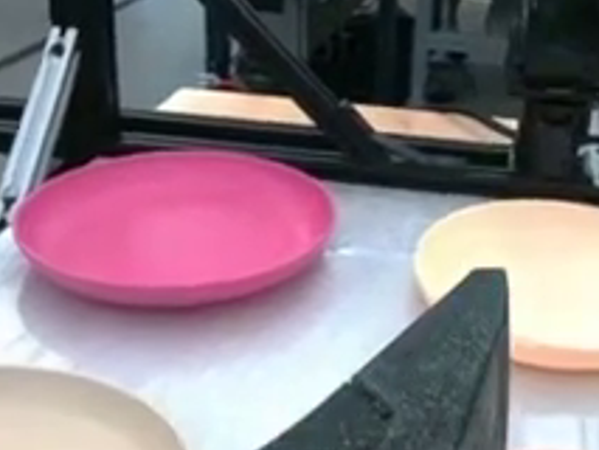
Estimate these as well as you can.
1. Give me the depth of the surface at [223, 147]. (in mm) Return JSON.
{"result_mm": 737}
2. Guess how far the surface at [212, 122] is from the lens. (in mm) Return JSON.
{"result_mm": 769}
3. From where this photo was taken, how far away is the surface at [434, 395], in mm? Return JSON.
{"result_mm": 74}
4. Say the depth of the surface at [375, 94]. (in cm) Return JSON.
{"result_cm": 292.4}
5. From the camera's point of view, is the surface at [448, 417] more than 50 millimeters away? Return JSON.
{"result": true}
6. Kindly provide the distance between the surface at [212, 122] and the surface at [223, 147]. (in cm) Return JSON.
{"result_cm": 4.2}
